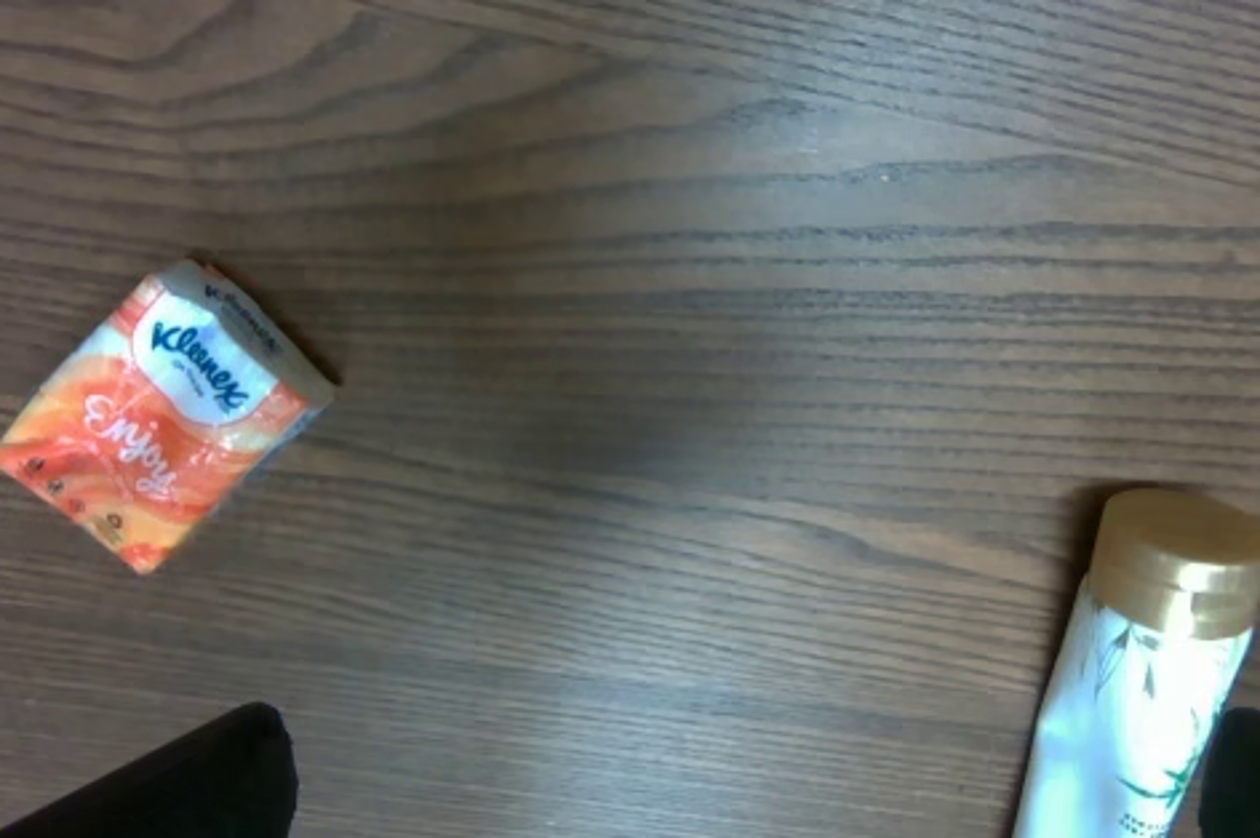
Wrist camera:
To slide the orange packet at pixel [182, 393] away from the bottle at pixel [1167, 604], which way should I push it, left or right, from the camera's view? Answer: left
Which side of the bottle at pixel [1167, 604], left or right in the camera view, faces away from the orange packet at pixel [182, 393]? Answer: right
